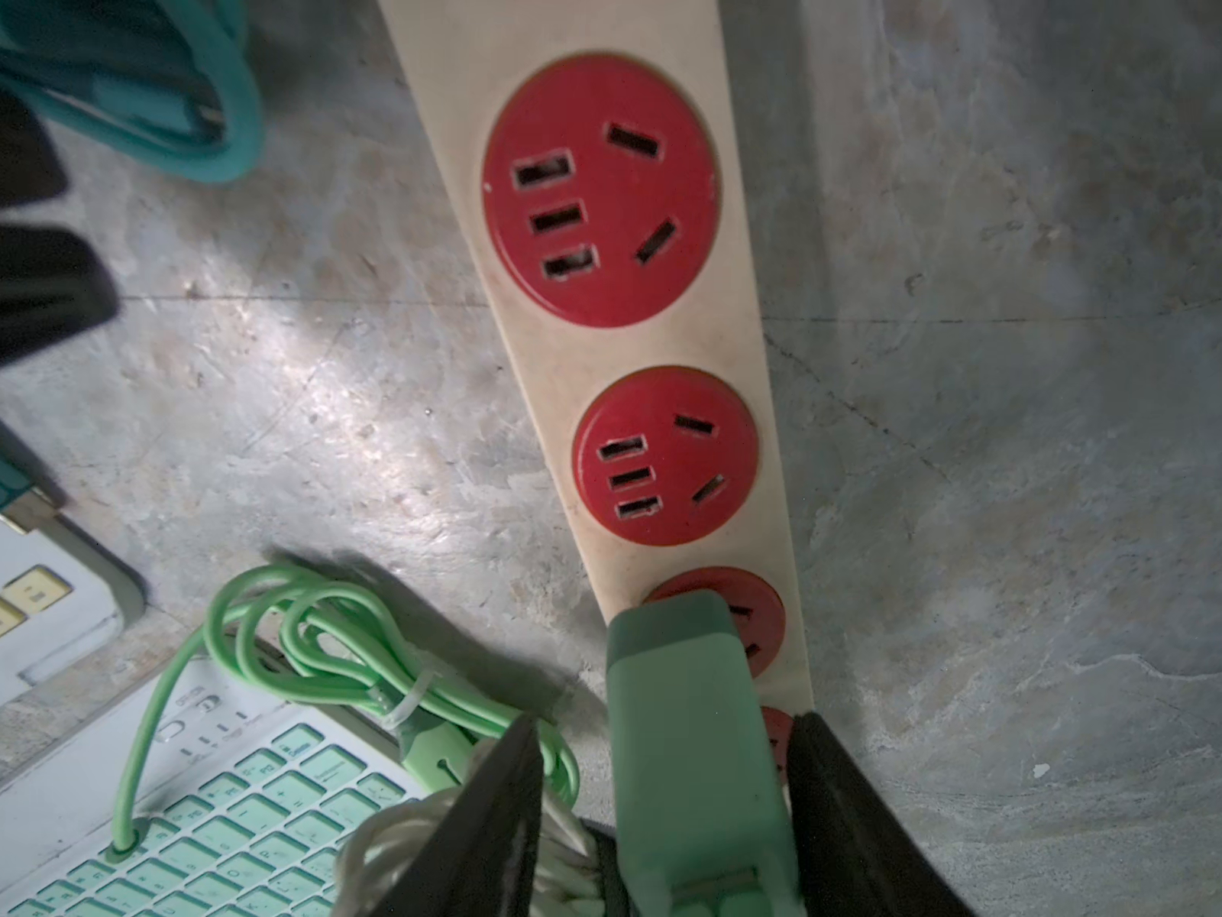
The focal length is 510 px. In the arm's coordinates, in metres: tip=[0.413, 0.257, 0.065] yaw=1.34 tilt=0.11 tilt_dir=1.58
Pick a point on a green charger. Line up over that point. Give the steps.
Green charger: at (693, 755)
Going straight down, the gripper lands at: (655, 746)
Error right in the image: about 0.005 m
Error up in the image: about 0.011 m
Image right, in the arm's axes = (cos(yaw), sin(yaw)) = (cos(1.34), sin(1.34)) = (0.229, 0.973)
Image up, in the arm's axes = (-sin(yaw), cos(yaw)) = (-0.973, 0.229)
Move = error right * image right + error up * image up = 0.005 * (0.229, 0.973) + 0.011 * (-0.973, 0.229) = (-0.010, 0.007) m
New position = tip + move = (0.413, 0.257) + (-0.010, 0.007) = (0.403, 0.264) m
Distance to move = sqrt((-0.010)^2 + 0.007^2) = 0.012 m
Lined up before the move (within 0.02 m)? 0.012 < 0.02, so yes
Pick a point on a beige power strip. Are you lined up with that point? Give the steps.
Beige power strip: at (644, 345)
Going straight down, the gripper lands at: (655, 746)
Error right in the image: about -0.001 m
Error up in the image: about 0.064 m
Image right, in the arm's axes = (cos(yaw), sin(yaw)) = (cos(1.34), sin(1.34)) = (0.229, 0.973)
Image up, in the arm's axes = (-sin(yaw), cos(yaw)) = (-0.973, 0.229)
Move = error right * image right + error up * image up = -0.001 * (0.229, 0.973) + 0.064 * (-0.973, 0.229) = (-0.063, 0.014) m
New position = tip + move = (0.413, 0.257) + (-0.063, 0.014) = (0.350, 0.271) m
Distance to move = sqrt((-0.063)^2 + 0.014^2) = 0.065 m
Lined up (within 0.02 m)? 0.065 >= 0.02, so no
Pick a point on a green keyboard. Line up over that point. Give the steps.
Green keyboard: at (240, 824)
Going straight down, the gripper lands at: (655, 746)
Error right in the image: about -0.136 m
Error up in the image: about -0.097 m
Image right, in the arm's axes = (cos(yaw), sin(yaw)) = (cos(1.34), sin(1.34)) = (0.229, 0.973)
Image up, in the arm's axes = (-sin(yaw), cos(yaw)) = (-0.973, 0.229)
Move = error right * image right + error up * image up = -0.136 * (0.229, 0.973) + (-0.097) * (-0.973, 0.229) = (0.063, -0.155) m
New position = tip + move = (0.413, 0.257) + (0.063, -0.155) = (0.476, 0.102) m
Distance to move = sqrt(0.063^2 + (-0.155)^2) = 0.167 m
Lined up before the move (within 0.02 m)? 0.167 >= 0.02, so no
